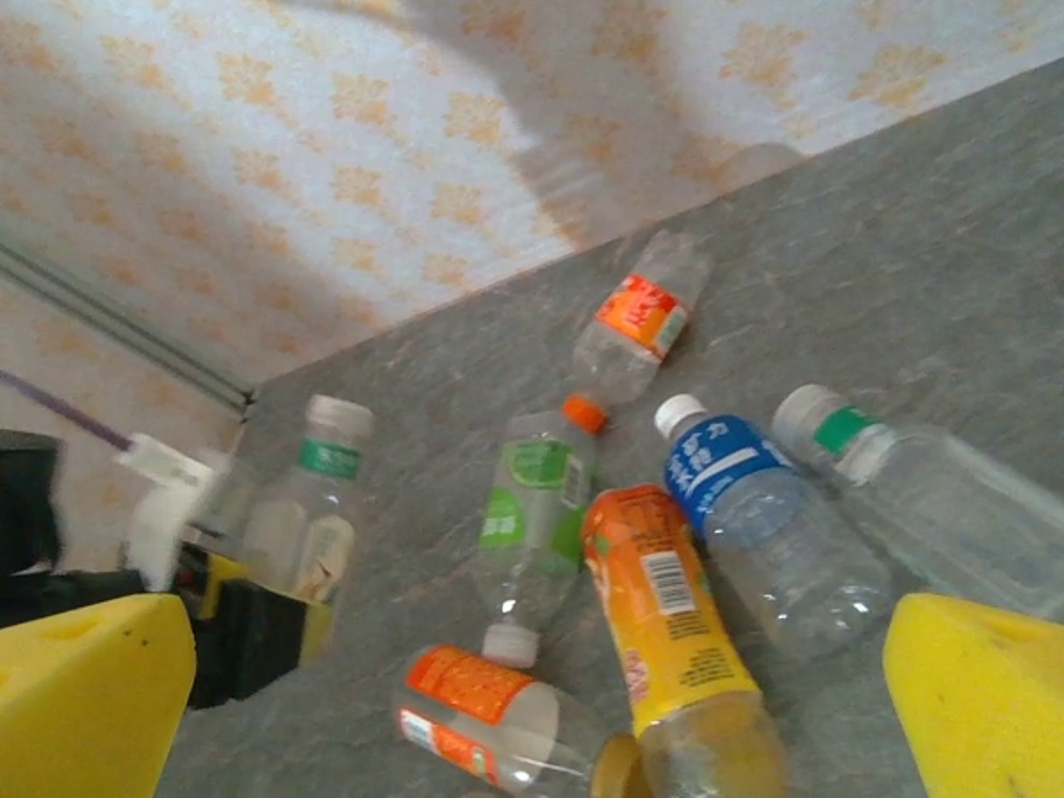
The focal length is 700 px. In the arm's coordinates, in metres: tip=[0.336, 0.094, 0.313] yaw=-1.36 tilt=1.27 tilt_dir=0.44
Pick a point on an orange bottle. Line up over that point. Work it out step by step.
Orange bottle: pixel (663, 620)
Where the gripper would land: below the picture
Offset right in the picture ~ -0.095 m
Offset up in the picture ~ 0.102 m
Picture right, in the arm's axes = (cos(yaw), sin(yaw)) = (cos(-1.36), sin(-1.36)) = (0.209, -0.978)
Picture up, in the arm's axes = (-sin(yaw), cos(yaw)) = (0.978, 0.209)
Move = offset right * picture right + offset up * picture up = -0.095 * (0.209, -0.978) + 0.102 * (0.978, 0.209) = (0.080, 0.114) m
New position = tip + move = (0.336, 0.094) + (0.080, 0.114) = (0.416, 0.208) m
Length of the move = sqrt(0.080**2 + 0.114**2) = 0.139 m
Lined up before the move (within 0.02 m)? 0.139 >= 0.02, so no
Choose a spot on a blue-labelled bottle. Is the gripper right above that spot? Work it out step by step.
Blue-labelled bottle: pixel (744, 496)
Where the gripper would land: below the picture
Offset right in the picture ~ -0.040 m
Offset up in the picture ~ 0.152 m
Picture right, in the arm's axes = (cos(yaw), sin(yaw)) = (cos(-1.36), sin(-1.36)) = (0.209, -0.978)
Picture up, in the arm's axes = (-sin(yaw), cos(yaw)) = (0.978, 0.209)
Move = offset right * picture right + offset up * picture up = -0.040 * (0.209, -0.978) + 0.152 * (0.978, 0.209) = (0.140, 0.071) m
New position = tip + move = (0.336, 0.094) + (0.140, 0.071) = (0.476, 0.165) m
Length of the move = sqrt(0.140**2 + 0.071**2) = 0.157 m
Lined up (within 0.02 m)? 0.157 >= 0.02, so no
